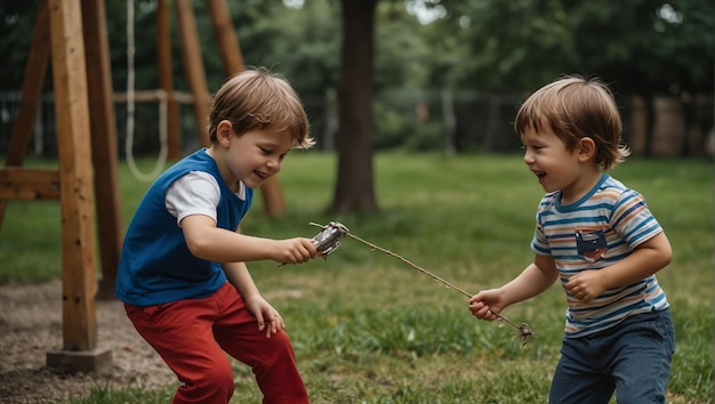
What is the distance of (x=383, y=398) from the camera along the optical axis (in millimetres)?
3838

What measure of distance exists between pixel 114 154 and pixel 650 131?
72.0 feet

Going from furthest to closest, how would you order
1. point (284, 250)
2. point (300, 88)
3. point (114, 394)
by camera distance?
point (300, 88) > point (114, 394) > point (284, 250)

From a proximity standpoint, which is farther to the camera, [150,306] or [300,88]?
[300,88]

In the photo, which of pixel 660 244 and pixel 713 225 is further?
pixel 713 225

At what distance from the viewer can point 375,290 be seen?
22.3ft

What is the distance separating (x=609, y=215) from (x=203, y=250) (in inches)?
48.9

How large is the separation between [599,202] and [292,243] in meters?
0.97

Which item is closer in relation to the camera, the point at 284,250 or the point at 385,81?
the point at 284,250

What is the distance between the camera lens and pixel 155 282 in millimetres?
3045

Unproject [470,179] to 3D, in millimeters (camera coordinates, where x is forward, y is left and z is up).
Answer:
(17062, -2086, 413)

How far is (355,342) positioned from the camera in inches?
191

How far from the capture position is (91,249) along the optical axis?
4441mm

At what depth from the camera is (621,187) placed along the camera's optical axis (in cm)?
288

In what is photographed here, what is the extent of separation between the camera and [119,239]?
6164 millimetres

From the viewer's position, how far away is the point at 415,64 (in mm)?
32000

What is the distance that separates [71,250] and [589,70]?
2183 centimetres

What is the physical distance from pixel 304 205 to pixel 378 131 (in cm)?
1814

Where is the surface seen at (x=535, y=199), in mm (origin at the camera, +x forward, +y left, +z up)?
(13758, -2655, 43)

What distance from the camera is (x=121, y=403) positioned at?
3820 millimetres

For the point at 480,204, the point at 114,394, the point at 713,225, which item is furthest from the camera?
the point at 480,204

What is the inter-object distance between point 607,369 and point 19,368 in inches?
114

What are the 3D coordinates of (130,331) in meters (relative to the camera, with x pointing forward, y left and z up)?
(5.53, 1.36, -0.78)
